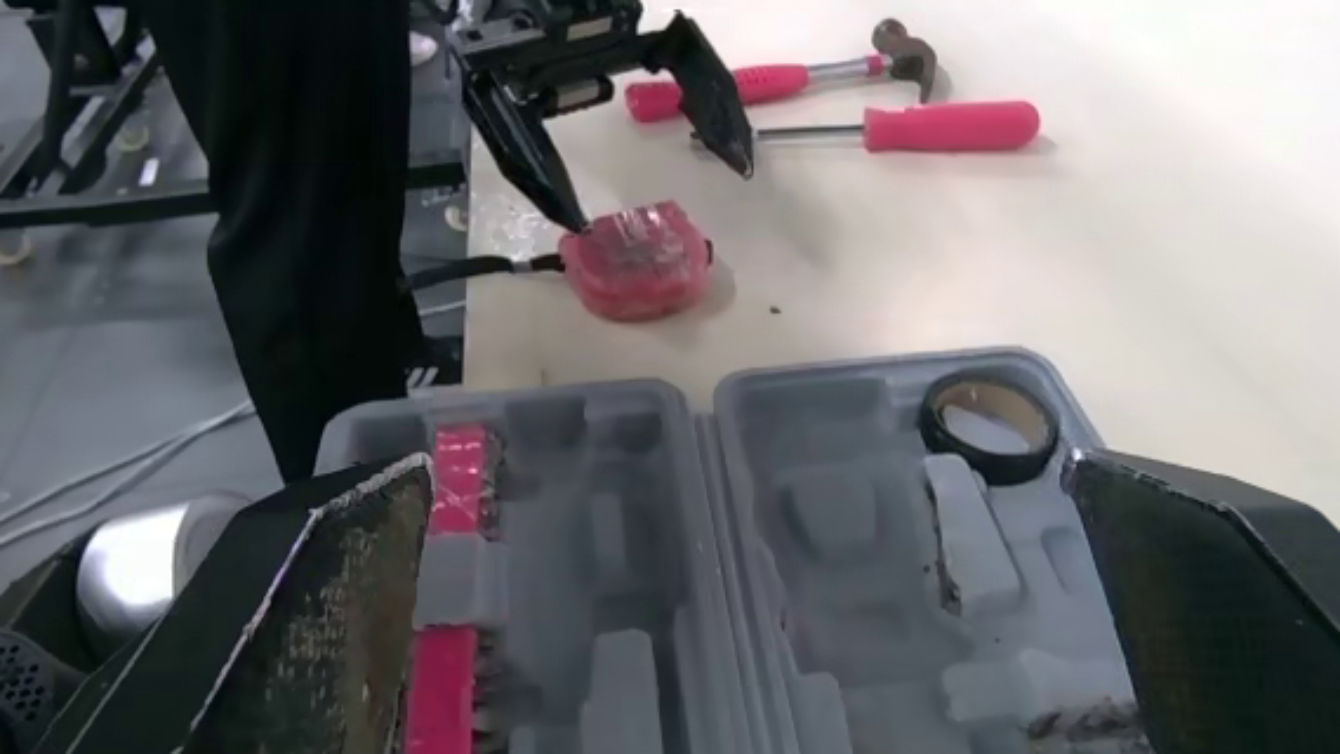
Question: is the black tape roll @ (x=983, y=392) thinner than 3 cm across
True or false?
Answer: False.

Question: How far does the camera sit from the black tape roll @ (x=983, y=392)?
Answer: The depth is 32 cm.

